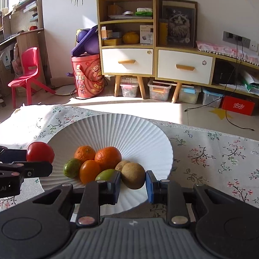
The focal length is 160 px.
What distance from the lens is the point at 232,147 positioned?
0.290 metres

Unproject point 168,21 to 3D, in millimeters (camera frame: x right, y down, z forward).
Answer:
(288, -815, 960)

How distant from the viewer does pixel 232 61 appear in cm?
81.3

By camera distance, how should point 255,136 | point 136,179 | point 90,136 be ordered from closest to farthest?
point 136,179 < point 90,136 < point 255,136

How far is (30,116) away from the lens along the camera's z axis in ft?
1.274

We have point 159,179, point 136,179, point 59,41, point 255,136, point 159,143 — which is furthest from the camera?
point 59,41

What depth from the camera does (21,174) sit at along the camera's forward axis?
0.113 meters

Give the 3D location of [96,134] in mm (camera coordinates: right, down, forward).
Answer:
(-63, 8, 296)

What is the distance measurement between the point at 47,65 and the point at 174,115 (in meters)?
1.442

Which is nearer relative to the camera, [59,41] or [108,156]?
[108,156]

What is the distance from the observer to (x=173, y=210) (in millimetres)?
62

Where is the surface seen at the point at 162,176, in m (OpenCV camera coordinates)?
(0.042, 0.059, 0.190)

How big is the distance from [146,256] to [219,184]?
0.785 feet

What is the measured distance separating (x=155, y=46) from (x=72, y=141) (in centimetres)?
87.9

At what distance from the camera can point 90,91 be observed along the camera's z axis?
1.230 metres

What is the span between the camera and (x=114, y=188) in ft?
0.316

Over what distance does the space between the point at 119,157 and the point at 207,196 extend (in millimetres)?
171

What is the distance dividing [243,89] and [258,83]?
0.516ft

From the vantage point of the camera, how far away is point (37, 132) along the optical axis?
1.120 ft

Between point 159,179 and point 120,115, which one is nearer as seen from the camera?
point 159,179

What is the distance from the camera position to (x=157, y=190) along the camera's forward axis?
96mm

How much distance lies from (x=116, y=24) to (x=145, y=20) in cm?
28.9

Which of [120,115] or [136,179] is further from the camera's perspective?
[120,115]
